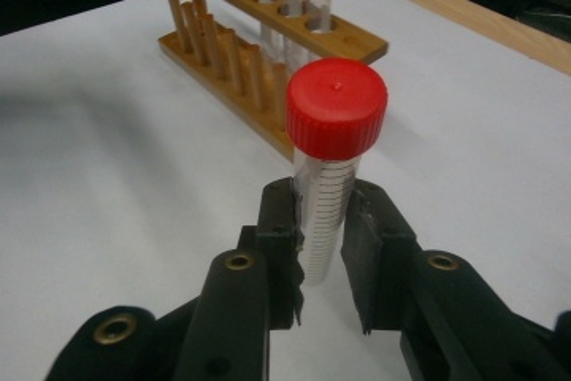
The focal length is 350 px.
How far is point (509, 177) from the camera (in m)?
0.26
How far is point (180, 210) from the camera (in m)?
0.25
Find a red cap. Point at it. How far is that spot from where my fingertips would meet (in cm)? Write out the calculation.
Where the fingertips would meet: at (313, 210), depth ≈ 11.2 cm
Red cap: at (337, 91), depth ≈ 5.7 cm
Forward = object depth − fingertip depth = 5.7 − 11.2 = -5.5 cm
Right of the fingertips ≈ 0.0 cm
Down from the fingertips ≈ -2.3 cm
Total distance = √(forward² + right² + down²) = √((-5.5)² + 0.0² + (-2.3)²) = 6.0 cm
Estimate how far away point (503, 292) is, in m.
0.21
